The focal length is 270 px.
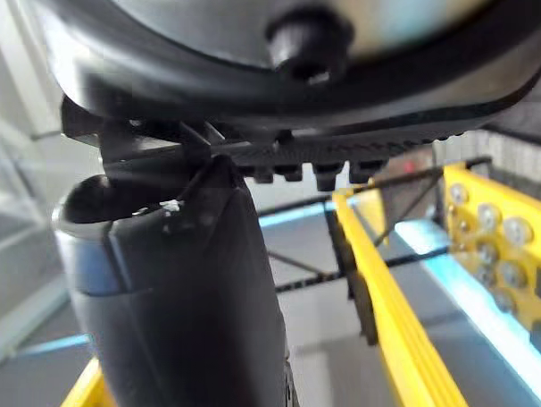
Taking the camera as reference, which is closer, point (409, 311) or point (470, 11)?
point (470, 11)

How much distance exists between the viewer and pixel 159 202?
6.5cm

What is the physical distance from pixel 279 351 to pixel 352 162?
0.225 ft

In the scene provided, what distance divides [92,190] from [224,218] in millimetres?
34

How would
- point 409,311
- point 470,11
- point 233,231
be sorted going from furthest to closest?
point 409,311, point 233,231, point 470,11

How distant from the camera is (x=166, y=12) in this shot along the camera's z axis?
47 mm

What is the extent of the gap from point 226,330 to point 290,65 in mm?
58

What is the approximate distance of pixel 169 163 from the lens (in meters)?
0.071

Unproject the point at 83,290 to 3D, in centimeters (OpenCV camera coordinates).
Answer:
(-3.7, 1.7, 5.5)

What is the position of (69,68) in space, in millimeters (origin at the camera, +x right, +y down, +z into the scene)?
(-40, -27, 56)

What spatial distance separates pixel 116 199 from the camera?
7.0 cm

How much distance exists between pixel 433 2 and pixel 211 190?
0.184 feet

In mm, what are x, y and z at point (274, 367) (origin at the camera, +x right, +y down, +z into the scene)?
(1, 49, 80)

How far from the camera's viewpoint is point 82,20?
4.8 cm

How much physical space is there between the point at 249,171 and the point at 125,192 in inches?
1.84

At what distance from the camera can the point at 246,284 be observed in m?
0.068

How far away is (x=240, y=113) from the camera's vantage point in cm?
5.8

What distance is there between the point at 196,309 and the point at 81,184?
1.67 inches

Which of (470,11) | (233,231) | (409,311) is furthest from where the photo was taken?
(409,311)

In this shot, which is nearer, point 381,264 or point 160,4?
point 160,4

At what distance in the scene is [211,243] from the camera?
0.190ft

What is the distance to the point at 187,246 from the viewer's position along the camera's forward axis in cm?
5.5

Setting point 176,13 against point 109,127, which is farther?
point 109,127
